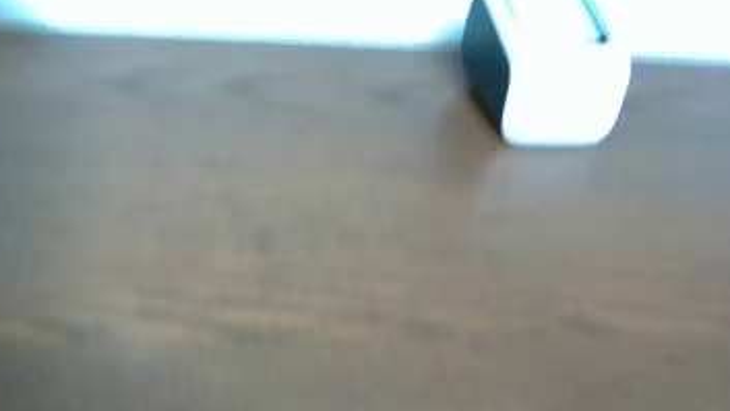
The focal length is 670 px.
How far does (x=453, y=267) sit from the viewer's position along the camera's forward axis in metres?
0.377

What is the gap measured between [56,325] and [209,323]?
0.231 feet

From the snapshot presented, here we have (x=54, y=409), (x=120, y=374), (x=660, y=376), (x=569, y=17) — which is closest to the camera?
(x=54, y=409)

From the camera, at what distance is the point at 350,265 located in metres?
0.362

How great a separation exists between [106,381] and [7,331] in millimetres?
55

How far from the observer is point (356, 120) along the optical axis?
494 millimetres

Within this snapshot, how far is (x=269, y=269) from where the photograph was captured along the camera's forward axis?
34.8 centimetres

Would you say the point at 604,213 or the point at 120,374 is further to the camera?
the point at 604,213

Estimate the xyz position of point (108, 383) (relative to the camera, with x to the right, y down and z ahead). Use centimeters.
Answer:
(-10.9, 7.5, 26.9)

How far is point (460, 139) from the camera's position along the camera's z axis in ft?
1.633

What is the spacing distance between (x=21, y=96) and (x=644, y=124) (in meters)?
0.469

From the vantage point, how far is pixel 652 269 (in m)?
0.412

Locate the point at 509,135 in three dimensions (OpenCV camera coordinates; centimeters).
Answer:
(9.9, -4.8, 49.9)

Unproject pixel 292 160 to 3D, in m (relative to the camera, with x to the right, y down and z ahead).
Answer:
(-0.048, -0.029, 0.436)

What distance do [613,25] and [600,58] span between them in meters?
0.034

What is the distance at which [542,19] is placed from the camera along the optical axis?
0.481 meters

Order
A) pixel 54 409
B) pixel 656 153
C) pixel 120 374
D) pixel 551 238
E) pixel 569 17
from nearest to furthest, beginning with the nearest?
pixel 54 409, pixel 120 374, pixel 551 238, pixel 569 17, pixel 656 153

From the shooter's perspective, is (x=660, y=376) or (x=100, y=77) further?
(x=100, y=77)

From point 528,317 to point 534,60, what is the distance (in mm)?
181

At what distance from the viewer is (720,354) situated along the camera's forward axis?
0.362 m

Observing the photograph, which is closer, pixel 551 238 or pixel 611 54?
pixel 551 238

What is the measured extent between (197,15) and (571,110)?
0.974ft

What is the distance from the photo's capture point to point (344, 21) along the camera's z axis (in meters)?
0.586
